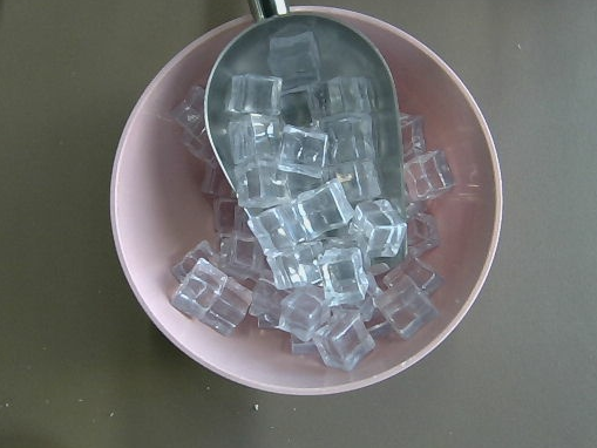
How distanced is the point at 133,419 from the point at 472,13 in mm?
366

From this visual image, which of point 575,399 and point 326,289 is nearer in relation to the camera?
point 326,289

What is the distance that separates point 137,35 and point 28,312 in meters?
0.210

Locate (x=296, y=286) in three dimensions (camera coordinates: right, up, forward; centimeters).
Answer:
(-0.1, -3.4, 28.9)

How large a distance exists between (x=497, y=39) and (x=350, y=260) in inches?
8.47

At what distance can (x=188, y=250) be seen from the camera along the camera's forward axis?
1.116 ft

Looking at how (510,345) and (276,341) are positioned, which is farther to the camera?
(510,345)

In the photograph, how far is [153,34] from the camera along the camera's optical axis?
0.386 meters

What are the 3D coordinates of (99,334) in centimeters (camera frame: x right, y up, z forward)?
(-13.7, -7.6, 36.9)

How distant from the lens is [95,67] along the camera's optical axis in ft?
1.261

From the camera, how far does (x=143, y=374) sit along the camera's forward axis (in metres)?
0.366

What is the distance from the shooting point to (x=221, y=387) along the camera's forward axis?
0.366 metres

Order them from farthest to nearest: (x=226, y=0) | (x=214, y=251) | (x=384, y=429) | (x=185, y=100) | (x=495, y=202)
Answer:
(x=226, y=0) → (x=384, y=429) → (x=214, y=251) → (x=185, y=100) → (x=495, y=202)

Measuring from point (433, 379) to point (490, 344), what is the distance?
0.148 ft

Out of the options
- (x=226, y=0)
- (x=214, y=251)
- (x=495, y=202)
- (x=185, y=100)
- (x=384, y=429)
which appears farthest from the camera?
(x=226, y=0)

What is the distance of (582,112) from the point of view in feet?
1.246

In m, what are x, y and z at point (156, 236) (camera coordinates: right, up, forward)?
(-0.082, -0.007, 0.311)

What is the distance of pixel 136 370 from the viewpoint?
0.367 m

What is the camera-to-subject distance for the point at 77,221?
0.375 meters

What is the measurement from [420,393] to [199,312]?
0.163 m

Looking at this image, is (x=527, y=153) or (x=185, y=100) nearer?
(x=185, y=100)

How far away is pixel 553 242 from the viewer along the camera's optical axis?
0.373 meters

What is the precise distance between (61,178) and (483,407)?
329 millimetres
